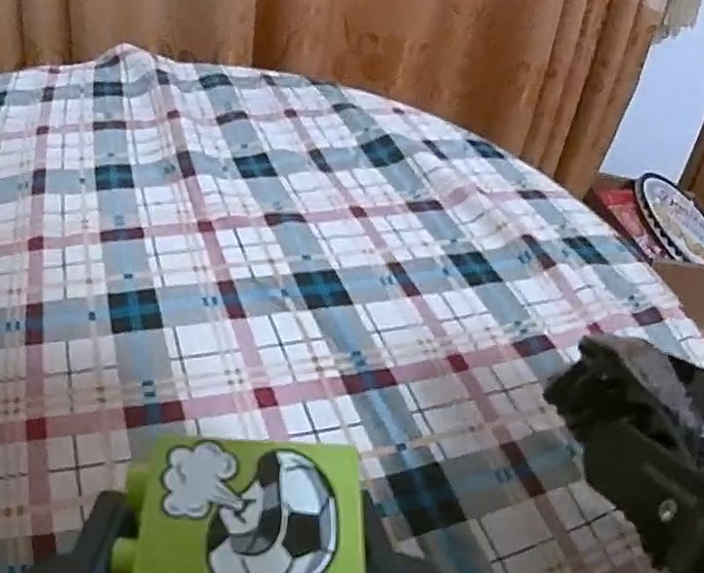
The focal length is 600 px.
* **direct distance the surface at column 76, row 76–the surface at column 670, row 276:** 89.6 cm.
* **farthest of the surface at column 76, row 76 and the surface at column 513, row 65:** The surface at column 513, row 65.
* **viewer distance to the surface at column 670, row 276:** 89.5 cm.
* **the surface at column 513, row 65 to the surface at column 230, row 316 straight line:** 66.3 cm.
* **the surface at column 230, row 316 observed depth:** 23.9 cm.
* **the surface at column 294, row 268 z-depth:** 27.0 cm.
